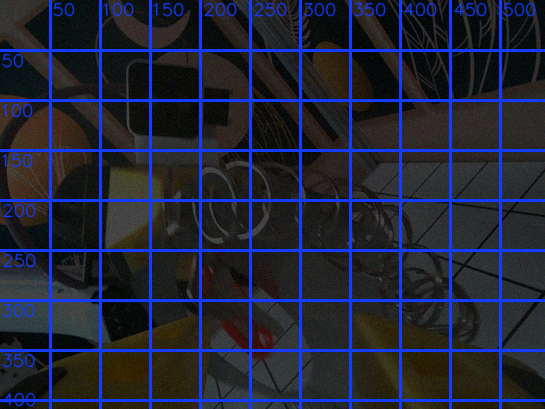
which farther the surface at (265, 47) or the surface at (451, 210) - The surface at (265, 47).
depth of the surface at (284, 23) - 75.6 cm.
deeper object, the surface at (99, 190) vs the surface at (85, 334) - The surface at (85, 334).
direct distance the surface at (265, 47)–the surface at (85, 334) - 71.2 cm.
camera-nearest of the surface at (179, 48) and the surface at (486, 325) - The surface at (486, 325).
